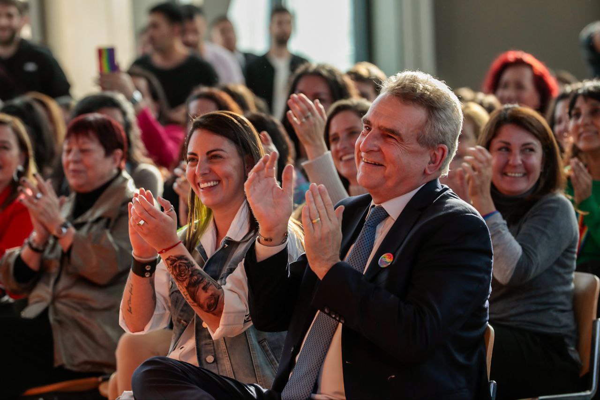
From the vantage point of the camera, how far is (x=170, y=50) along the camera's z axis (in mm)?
11422

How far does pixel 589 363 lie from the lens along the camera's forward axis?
5301mm

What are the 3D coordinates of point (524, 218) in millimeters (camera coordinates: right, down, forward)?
(797, 67, 5617)

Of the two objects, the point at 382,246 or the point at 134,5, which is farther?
the point at 134,5

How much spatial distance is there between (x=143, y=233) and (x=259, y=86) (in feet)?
25.5

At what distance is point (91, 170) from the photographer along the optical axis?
6.67m

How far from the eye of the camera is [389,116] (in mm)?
3811

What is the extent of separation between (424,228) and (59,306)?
3.26 meters

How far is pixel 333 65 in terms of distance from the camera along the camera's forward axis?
26.6 feet

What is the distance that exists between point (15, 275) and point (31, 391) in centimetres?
50

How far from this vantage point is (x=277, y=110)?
11.7 m

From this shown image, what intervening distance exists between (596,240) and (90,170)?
2117mm

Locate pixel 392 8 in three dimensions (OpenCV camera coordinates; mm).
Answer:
(945, -1960, 16187)

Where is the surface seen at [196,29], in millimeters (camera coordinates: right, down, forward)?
(-887, -1463, 13609)

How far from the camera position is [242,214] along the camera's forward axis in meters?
4.71

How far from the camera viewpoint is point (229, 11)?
62.0 feet

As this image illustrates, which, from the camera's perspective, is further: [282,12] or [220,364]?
[282,12]

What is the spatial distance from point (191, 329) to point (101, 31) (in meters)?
11.6

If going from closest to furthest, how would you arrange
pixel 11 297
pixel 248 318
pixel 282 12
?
pixel 248 318, pixel 11 297, pixel 282 12

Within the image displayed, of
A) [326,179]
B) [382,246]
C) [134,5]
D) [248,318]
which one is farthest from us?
[134,5]

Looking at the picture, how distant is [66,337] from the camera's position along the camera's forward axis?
6551 mm

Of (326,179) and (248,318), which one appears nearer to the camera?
(248,318)

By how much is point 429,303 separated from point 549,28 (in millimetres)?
11801
